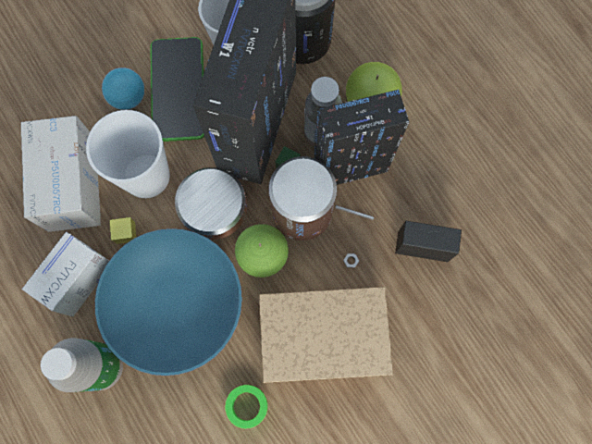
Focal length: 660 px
<question>Assess if the phone at 176,87 is at a larger distance from the camera than the box at 361,135.</question>
<answer>yep</answer>
<question>Estimate depth: the cube at 122,230. Report lengths in cm. Roughly is fine.</question>
<answer>around 80 cm</answer>
<question>How far does the camera sit from point 198,216, in cm? Roughly is fine.</question>
<answer>around 79 cm</answer>
